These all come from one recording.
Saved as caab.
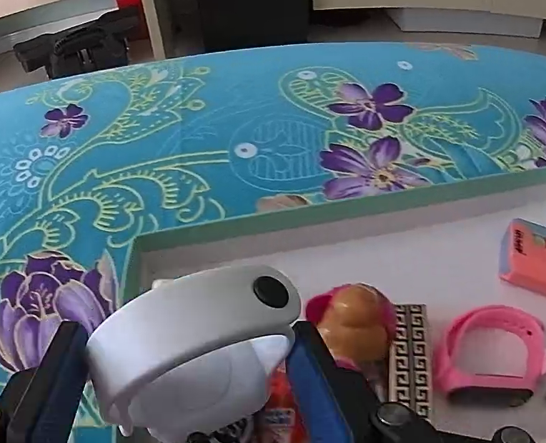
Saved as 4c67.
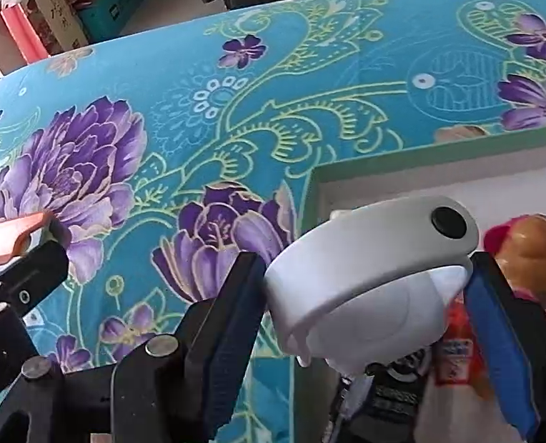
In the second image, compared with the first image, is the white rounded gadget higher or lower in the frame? higher
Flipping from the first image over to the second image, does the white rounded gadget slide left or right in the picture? right
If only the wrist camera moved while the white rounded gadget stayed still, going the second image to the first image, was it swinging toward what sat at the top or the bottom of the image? the top
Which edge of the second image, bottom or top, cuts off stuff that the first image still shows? top
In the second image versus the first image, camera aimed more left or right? left
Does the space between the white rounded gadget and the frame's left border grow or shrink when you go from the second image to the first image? shrink
